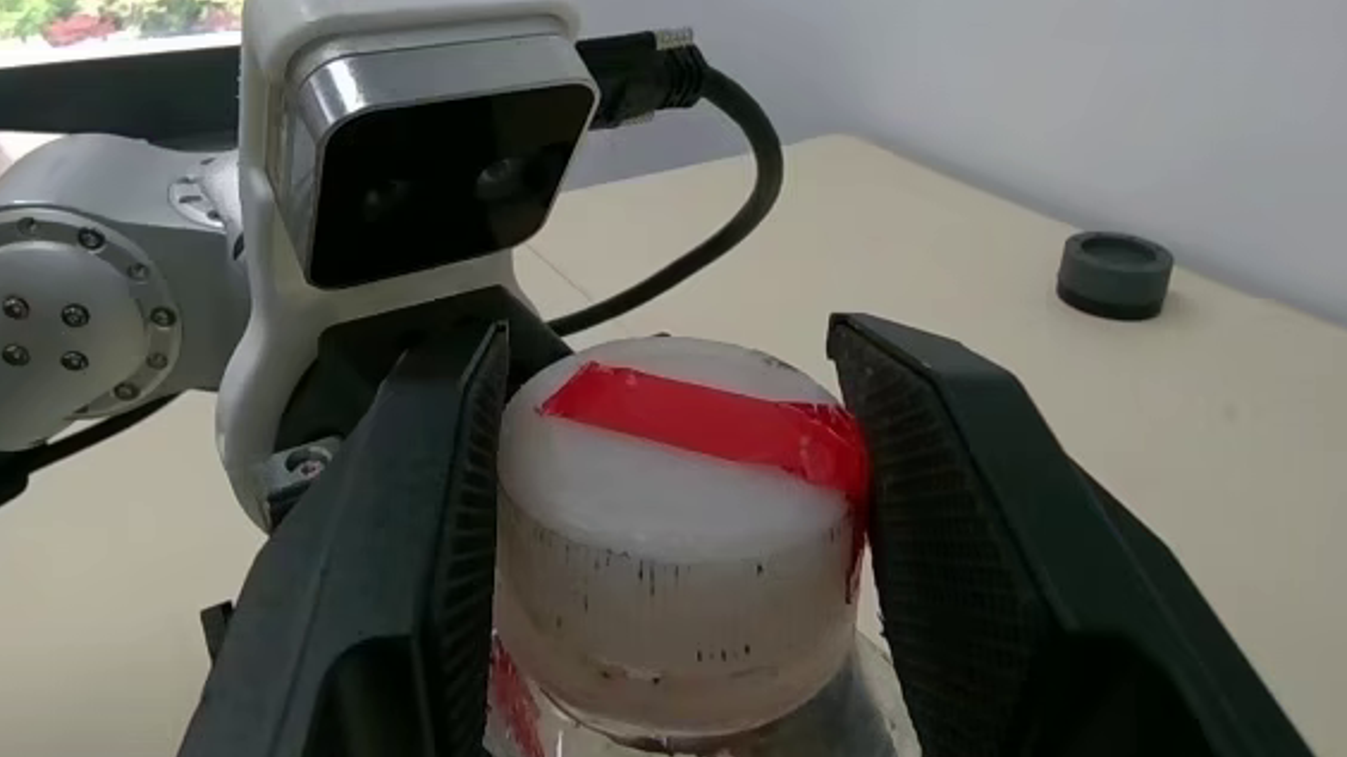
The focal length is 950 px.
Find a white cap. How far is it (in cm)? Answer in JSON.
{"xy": [674, 605], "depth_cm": 8.0}
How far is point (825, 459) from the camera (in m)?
0.085
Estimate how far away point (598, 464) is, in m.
0.088
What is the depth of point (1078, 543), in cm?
6.3
